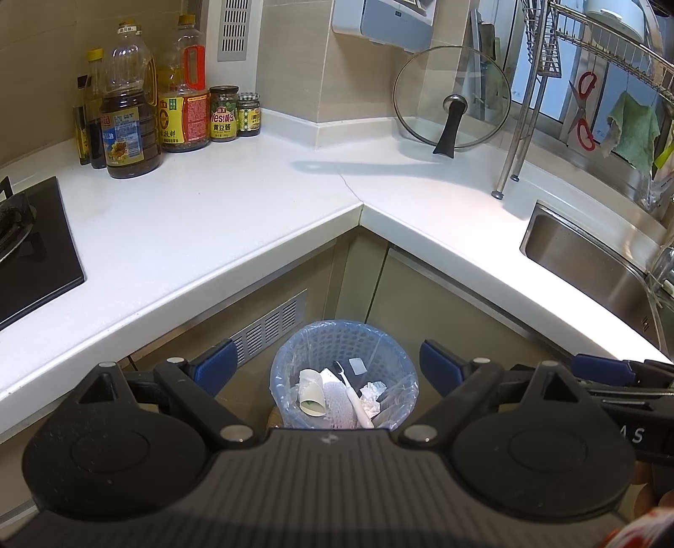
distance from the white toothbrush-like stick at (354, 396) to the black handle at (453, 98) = 74 centimetres
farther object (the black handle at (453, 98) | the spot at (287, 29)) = the black handle at (453, 98)
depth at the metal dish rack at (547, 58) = 51 centimetres
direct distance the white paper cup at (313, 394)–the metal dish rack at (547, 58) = 95 centimetres
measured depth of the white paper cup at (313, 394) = 51 centimetres
